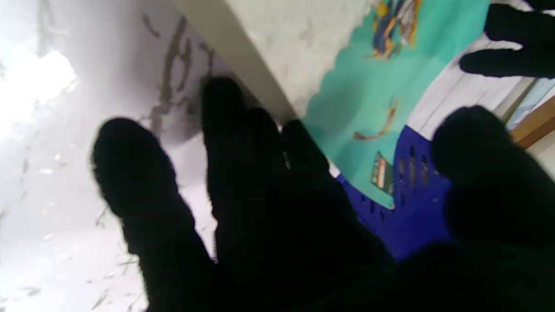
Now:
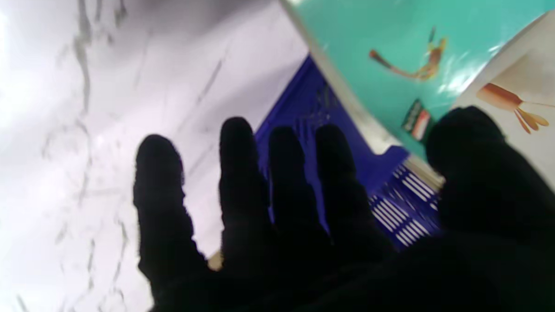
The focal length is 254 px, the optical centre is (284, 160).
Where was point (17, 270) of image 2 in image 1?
out of view
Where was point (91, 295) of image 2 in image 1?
out of view
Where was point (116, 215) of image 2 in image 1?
hidden
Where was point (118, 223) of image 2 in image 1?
hidden
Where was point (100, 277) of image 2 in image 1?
out of view
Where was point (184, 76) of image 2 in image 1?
hidden
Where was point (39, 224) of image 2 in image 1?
[95, 294]
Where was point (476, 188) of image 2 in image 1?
on the gripper
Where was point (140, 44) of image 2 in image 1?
hidden
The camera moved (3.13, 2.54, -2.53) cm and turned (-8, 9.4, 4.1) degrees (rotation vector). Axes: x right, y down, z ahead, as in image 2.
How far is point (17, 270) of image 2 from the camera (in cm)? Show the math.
In image 1: out of view, so can't triangulate
Depth: about 17.1 cm
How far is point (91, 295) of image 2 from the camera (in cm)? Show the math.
In image 1: out of view, so can't triangulate
Depth: about 24.8 cm
